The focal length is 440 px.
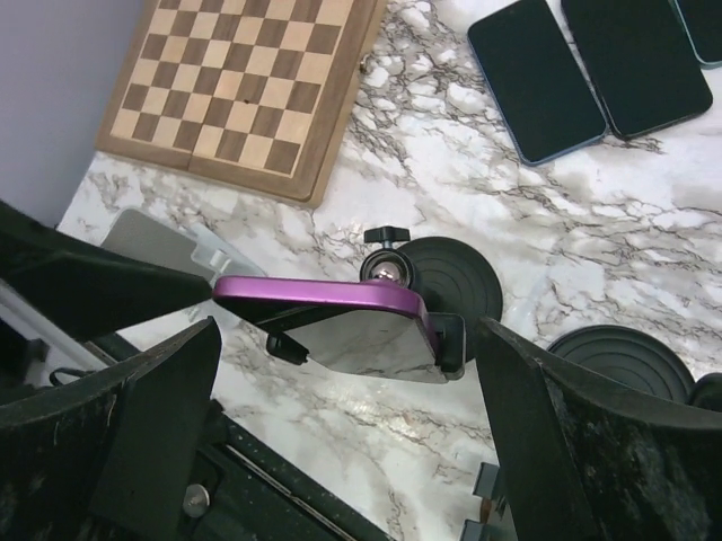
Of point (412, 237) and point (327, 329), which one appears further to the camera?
point (412, 237)

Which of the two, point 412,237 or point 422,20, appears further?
point 422,20

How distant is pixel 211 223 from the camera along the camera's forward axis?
46.4 cm

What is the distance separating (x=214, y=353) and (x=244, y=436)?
309 millimetres

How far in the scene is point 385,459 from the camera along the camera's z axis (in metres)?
0.373

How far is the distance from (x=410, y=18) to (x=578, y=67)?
0.167 m

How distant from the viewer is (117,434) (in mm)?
88

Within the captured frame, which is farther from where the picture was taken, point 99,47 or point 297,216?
point 99,47

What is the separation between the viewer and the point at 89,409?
80 millimetres

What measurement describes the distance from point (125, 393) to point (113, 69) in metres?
0.588

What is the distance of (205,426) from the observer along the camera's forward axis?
42.8 cm

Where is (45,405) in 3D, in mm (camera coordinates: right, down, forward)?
(-59, 24, 81)

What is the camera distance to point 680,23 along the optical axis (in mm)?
351

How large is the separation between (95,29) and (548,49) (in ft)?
1.623

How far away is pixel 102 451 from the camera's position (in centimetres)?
8.3

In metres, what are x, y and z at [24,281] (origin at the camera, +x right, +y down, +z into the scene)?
(-0.155, 0.004, 0.199)

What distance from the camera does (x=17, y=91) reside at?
1.537ft

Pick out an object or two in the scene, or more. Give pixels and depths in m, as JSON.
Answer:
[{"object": "purple phone", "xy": [326, 299], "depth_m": 0.136}, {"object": "black phone stand", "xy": [451, 282], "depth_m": 0.364}]
